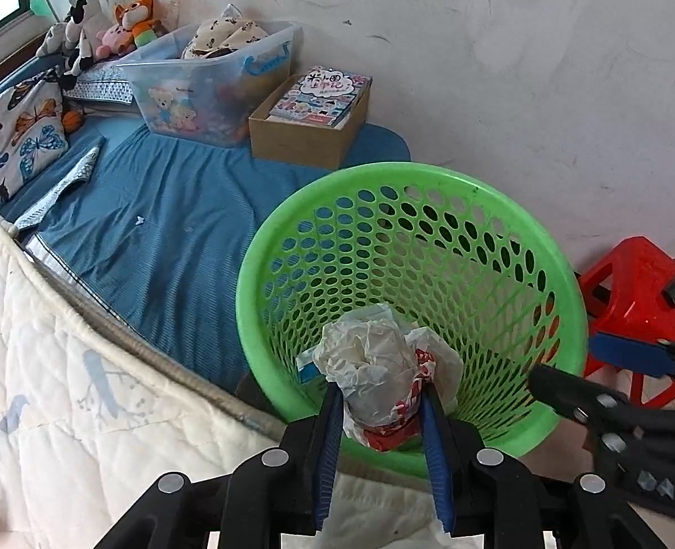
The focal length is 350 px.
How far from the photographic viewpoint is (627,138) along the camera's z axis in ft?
1.740

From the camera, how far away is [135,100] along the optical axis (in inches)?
32.78

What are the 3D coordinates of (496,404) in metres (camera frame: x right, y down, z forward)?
(0.137, 0.112, 0.262)

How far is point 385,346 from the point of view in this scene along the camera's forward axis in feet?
0.384

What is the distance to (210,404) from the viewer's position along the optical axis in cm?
15.5

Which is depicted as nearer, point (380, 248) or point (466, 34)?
point (380, 248)

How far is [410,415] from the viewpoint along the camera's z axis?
108 millimetres

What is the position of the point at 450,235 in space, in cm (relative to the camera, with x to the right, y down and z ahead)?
(12.1, -4.3, 36.0)

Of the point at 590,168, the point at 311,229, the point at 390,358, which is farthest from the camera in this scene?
the point at 590,168

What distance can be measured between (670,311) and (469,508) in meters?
0.717

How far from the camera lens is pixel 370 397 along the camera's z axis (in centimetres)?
10.5

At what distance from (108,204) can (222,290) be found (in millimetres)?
411

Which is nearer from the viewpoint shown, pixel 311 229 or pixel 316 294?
pixel 311 229

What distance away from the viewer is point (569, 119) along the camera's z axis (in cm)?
59.2

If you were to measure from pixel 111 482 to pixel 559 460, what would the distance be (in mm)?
915

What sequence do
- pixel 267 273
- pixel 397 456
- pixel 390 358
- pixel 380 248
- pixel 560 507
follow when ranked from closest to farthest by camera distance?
pixel 560 507
pixel 390 358
pixel 397 456
pixel 267 273
pixel 380 248

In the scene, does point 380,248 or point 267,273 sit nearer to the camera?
point 267,273

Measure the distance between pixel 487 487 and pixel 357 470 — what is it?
0.301 ft

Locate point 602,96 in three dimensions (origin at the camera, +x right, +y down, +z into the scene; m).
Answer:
(0.542, -0.404, 0.506)

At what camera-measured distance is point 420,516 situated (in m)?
0.124

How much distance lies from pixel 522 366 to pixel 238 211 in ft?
1.840

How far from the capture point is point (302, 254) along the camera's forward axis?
312mm

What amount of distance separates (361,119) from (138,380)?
2.602 feet
